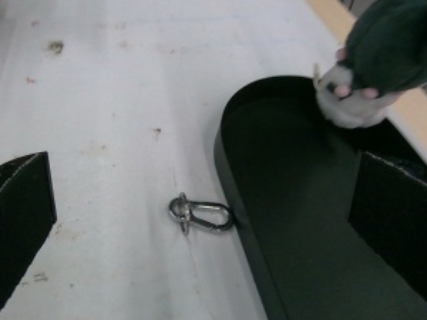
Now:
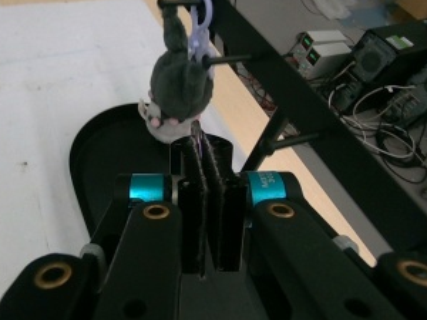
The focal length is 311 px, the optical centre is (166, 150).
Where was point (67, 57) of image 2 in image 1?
[203, 23]
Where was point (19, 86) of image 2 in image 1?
[151, 46]
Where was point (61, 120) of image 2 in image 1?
[199, 88]
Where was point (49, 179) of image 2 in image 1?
[186, 153]
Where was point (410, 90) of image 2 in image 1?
out of view
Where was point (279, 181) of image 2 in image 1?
on the gripper
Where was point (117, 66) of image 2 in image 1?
[259, 38]
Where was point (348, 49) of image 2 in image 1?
out of view
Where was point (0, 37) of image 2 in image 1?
out of view
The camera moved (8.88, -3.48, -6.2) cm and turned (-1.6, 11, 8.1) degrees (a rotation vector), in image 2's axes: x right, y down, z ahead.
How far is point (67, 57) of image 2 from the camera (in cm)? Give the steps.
Same point in image 1: (203, 23)
Lens distortion: small
Without the rotation = (203, 23) rotated by (1.6, -11, -8.1) degrees = (124, 13)
Disparity in x = 124 - 67 = 57 px
Pixels from centre = 124 - 166 = -42 px
Depth = (focal length * move right - pixels from centre * move ahead) / disparity = (311 * 8.88 - (-42) * (-6.2)) / 57 = (2761.68 - 260.4) / 57 = 2501.28 / 57 = 43.9 cm
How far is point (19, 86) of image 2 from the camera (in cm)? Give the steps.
Same point in image 1: (151, 46)
Lens distortion: small
Without the rotation = (151, 46) rotated by (1.6, -11, -8.1) degrees = (74, 40)
Disparity in x = 74 - 19 = 55 px
Pixels from centre = 74 - 166 = -92 px
Depth = (focal length * move right - pixels from centre * move ahead) / disparity = (311 * 8.88 - (-92) * (-6.2)) / 55 = (2761.68 - 570.4) / 55 = 2191.28 / 55 = 39.8 cm
